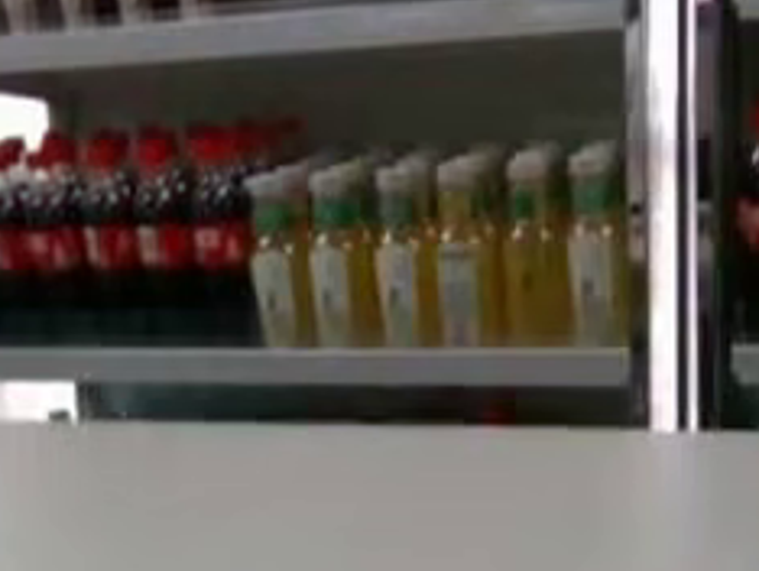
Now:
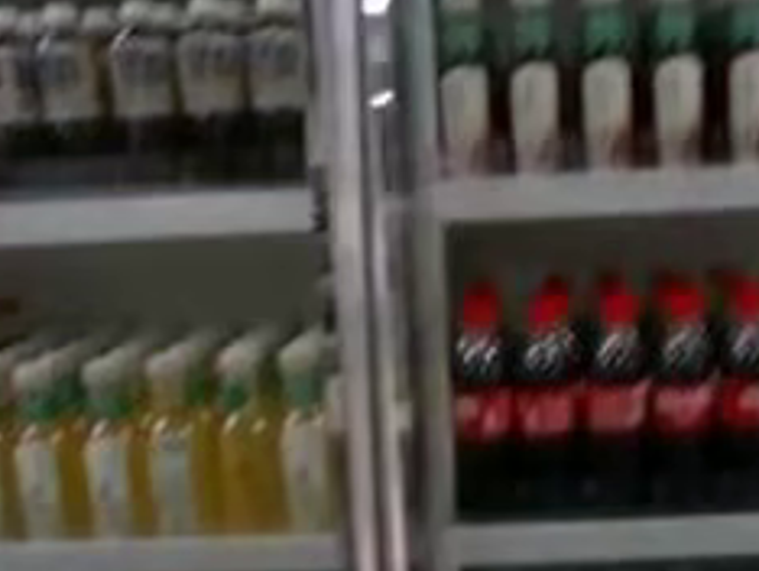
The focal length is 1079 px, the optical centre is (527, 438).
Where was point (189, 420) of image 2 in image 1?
[475, 229]
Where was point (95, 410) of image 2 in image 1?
[385, 218]
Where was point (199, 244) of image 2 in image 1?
[476, 63]
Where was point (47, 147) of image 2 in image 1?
out of view
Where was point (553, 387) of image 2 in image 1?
out of view
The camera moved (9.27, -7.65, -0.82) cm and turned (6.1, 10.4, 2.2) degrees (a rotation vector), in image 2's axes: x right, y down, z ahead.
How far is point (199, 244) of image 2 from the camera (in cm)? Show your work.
Same point in image 1: (476, 63)
Lens distortion: small
Corrected for the turn = (476, 63) rotated by (-6.1, -10.4, -2.2) degrees = (268, 186)
Disparity in x = 268 - 199 = 69 px
Pixels from centre = 268 - 527 = -259 px
Depth = (focal length * move right - pixels from centre * move ahead) / disparity = (1079 * 9.27 - (-259) * (-0.82)) / 69 = (10002.33 - 212.38) / 69 = 9789.95 / 69 = 141.9 cm
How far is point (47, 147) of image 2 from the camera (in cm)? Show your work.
Same point in image 1: out of view, so can't triangulate
Depth ~ 115.5 cm
